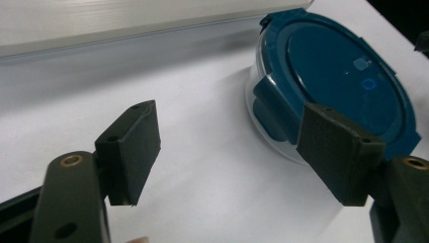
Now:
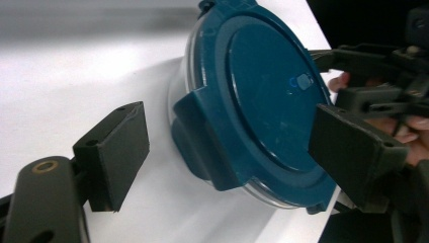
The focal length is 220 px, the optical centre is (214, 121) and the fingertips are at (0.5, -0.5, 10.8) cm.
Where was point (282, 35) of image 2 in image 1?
[333, 30]
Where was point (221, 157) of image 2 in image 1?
[293, 120]
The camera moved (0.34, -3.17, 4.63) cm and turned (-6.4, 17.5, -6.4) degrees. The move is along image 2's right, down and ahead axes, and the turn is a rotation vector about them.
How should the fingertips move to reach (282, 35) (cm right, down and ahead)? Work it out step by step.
In image 1: (333, 30)
Lens distortion: small
With the camera's turn undone = (333, 30) rotated by (6.4, -17.5, 6.4) degrees = (270, 22)
Parallax in y = 22 - 35 = -13 px
Pixels from centre = 22 - 121 = -99 px
Depth = (focal length × move down - pixels from centre × move ahead) / parallax = (220 × (-3.17) - (-99) × 4.63) / (-13) = (-697.4 - (-458.37)) / (-13) = -239.03 / (-13) = 18.4 cm
Right of the camera = (x - centre x) × depth / focal length = (282 - 214) × 18.4 / 220 = 5.7 cm
Down from the camera = (y - centre y) × depth / focal length = (35 - 121) × 18.4 / 220 = -7.2 cm
Offset = (right, down, depth) - fingertips = (5.7, -7.2, 18.4) - (0.5, -0.5, 10.8) = (5.2, -6.7, 7.6) cm
Would closing now pinch that exact spot? no
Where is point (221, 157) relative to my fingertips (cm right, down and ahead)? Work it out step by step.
In image 1: (293, 120)
Lens distortion: small
With the camera's turn undone = (293, 120) rotated by (6.4, -17.5, 6.4) degrees = (224, 101)
Parallax in y = 101 - 157 = -56 px
Pixels from centre = 101 - 121 = -20 px
Depth = (focal length × move down - pixels from centre × move ahead) / parallax = (220 × (-3.17) - (-20) × 4.63) / (-56) = (-697.4 - (-92.6)) / (-56) = -604.8 / (-56) = 10.8 cm
Right of the camera = (x - centre x) × depth / focal length = (221 - 214) × 10.8 / 220 = 0.3 cm
Down from the camera = (y - centre y) × depth / focal length = (157 - 121) × 10.8 / 220 = 1.8 cm
Offset = (right, down, depth) - fingertips = (0.3, 1.8, 10.8) - (0.5, -0.5, 10.8) = (-0.2, 2.3, 0.0) cm
Would closing now pinch that exact spot? no
